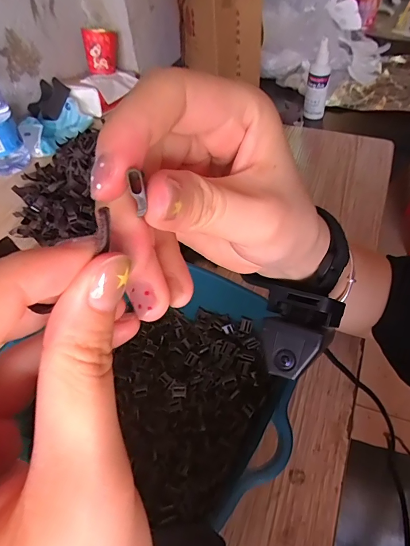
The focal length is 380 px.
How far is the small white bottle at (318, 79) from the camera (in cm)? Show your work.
Edges: (325, 37), (311, 120)
Physical size: about 14.8 cm
Size in the image = sqrt((325 - 311)^2 + (120 - 37)^2) = 84 px
Distance = focal length * physical size / size in the image = 380 * 14.8 / 84 = 67.0 cm
